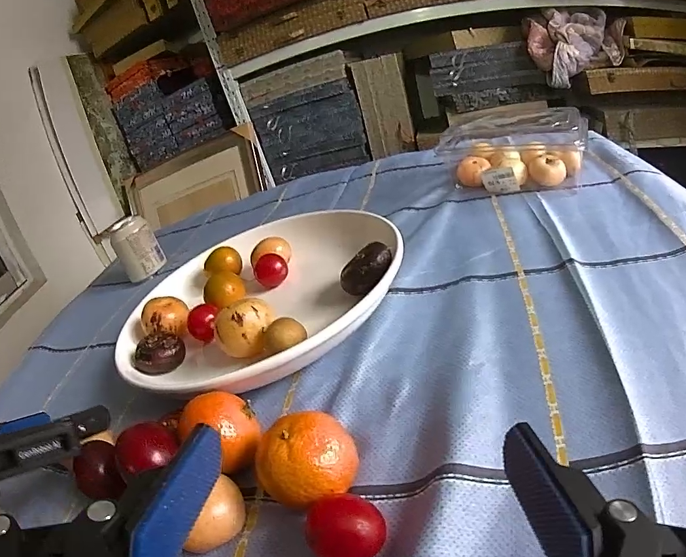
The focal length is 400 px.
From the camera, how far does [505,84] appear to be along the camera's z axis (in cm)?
113.1

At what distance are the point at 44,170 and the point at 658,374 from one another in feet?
5.786

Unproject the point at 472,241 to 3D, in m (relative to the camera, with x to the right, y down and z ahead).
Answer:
(0.113, -0.034, 0.340)

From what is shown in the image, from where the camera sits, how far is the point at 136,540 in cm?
6.0

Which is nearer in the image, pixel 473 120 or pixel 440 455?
pixel 440 455

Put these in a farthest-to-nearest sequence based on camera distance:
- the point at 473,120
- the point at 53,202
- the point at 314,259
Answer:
1. the point at 53,202
2. the point at 473,120
3. the point at 314,259

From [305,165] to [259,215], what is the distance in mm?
917

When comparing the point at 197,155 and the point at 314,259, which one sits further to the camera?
the point at 197,155

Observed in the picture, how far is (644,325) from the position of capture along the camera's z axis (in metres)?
0.192

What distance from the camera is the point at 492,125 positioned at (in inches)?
17.44

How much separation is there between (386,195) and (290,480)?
0.408 metres

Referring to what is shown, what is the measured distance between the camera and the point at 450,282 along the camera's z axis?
0.968 feet

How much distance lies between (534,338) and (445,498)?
0.117m

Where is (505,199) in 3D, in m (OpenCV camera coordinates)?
(0.170, -0.087, 0.397)

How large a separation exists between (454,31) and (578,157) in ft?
3.251

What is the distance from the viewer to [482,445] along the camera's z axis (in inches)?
6.63

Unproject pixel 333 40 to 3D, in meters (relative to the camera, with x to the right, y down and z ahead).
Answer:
(-0.039, -0.798, 1.171)

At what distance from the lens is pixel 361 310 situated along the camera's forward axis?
236mm

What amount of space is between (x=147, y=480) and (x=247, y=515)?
0.116 meters

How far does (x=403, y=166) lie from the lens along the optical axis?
58.3cm

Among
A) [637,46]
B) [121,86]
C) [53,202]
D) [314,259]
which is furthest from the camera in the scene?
[121,86]

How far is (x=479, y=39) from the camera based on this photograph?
1.124 meters
